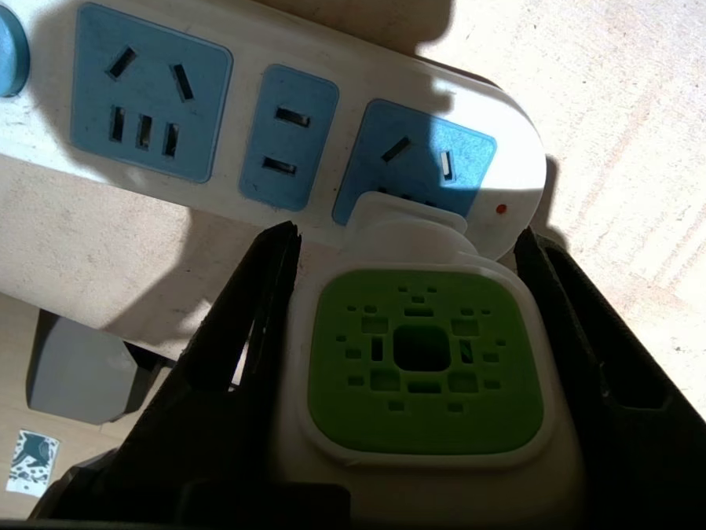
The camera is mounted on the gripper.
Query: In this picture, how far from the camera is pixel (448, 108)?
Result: About 5.4 inches from the camera.
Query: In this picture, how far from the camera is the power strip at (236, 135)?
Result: About 5.7 inches from the camera.
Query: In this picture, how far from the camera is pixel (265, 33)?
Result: About 5.2 inches from the camera.
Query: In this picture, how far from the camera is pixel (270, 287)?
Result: About 4.4 inches from the camera.
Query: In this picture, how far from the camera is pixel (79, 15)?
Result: About 5.3 inches from the camera.
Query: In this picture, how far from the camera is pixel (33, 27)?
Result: About 5.4 inches from the camera.
